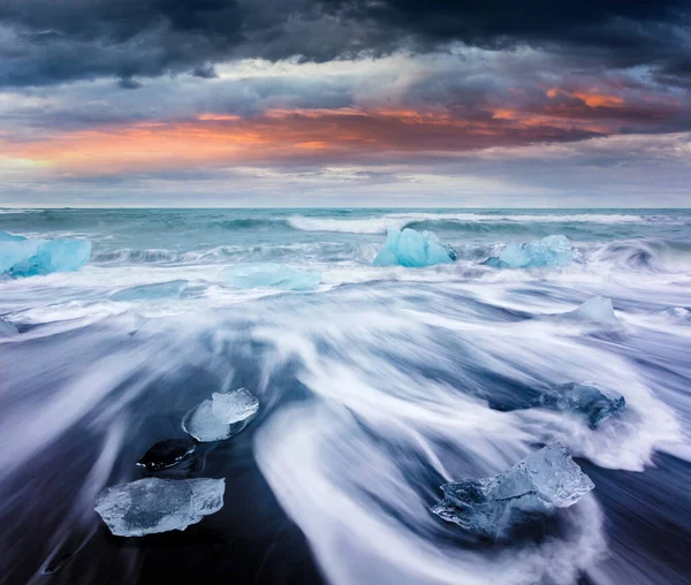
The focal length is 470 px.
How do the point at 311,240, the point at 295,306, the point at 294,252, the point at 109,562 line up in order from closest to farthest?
the point at 109,562 < the point at 295,306 < the point at 294,252 < the point at 311,240

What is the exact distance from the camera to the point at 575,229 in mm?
22062

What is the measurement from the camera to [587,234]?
19953 mm

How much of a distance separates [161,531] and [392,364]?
2689mm

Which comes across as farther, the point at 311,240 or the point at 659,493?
the point at 311,240

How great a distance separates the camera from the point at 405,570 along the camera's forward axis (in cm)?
187

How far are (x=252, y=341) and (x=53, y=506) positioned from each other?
9.05ft

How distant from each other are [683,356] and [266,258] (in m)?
11.3

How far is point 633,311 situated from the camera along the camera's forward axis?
21.7ft

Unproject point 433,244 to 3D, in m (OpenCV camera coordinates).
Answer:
(1.89, -1.03, 10.09)

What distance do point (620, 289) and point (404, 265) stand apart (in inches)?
162

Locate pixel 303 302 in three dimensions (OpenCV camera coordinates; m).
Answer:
(-0.61, 0.14, 6.80)

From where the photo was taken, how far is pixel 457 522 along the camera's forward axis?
2.08 metres

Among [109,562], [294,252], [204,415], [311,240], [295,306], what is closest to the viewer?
[109,562]

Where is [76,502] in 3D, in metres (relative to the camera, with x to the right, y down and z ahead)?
(-1.29, 1.01, 2.25)

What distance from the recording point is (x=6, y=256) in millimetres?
9352

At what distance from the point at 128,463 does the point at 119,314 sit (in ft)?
12.3

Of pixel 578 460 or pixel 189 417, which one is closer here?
pixel 578 460

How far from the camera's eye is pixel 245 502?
2.21 m

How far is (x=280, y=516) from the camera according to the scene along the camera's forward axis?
2156 millimetres

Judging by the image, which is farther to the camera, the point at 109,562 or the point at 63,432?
the point at 63,432

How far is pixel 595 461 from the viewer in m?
2.56

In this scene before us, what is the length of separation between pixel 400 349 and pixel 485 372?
37.7 inches
